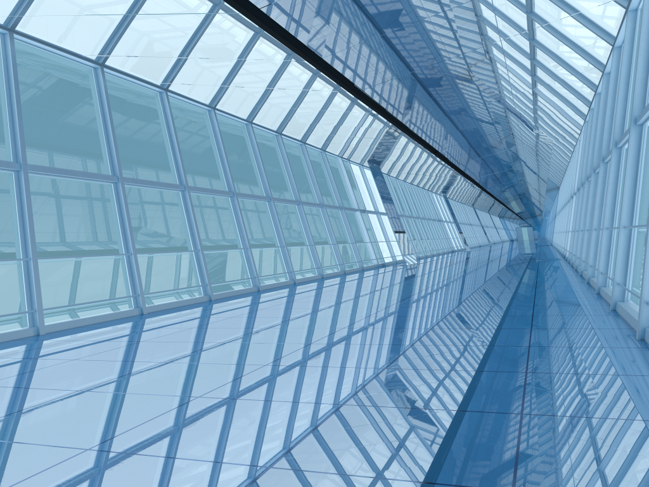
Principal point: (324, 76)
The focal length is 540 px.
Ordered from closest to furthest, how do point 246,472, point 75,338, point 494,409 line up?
point 246,472 → point 494,409 → point 75,338

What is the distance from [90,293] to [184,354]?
1738 inches

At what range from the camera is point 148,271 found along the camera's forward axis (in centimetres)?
4068

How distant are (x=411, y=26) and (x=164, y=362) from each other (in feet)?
16.8

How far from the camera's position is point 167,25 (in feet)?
23.5

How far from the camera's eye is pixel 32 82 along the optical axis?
167ft

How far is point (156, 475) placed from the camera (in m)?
2.31

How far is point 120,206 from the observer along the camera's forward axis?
9.41 metres

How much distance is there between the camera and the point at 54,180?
155 feet

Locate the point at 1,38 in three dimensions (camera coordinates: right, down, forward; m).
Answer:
(-5.18, -0.60, 8.61)

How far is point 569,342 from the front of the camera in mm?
4644

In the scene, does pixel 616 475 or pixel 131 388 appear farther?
pixel 131 388

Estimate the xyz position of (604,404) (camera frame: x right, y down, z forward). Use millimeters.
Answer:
(1541, 1801, 2948)

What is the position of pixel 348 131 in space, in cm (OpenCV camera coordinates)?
(68, 154, 1491)

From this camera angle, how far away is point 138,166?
1754 inches

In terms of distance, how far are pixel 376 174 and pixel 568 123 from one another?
8622 mm

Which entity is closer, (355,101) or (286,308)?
(286,308)

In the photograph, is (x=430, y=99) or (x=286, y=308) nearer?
(x=286, y=308)

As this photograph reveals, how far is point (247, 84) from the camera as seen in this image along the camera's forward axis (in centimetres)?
1034

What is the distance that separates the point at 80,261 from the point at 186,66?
41.7m

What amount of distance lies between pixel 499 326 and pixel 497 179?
23.8m

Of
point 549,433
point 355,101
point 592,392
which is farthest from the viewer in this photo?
point 355,101

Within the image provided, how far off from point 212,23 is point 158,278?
38297 mm
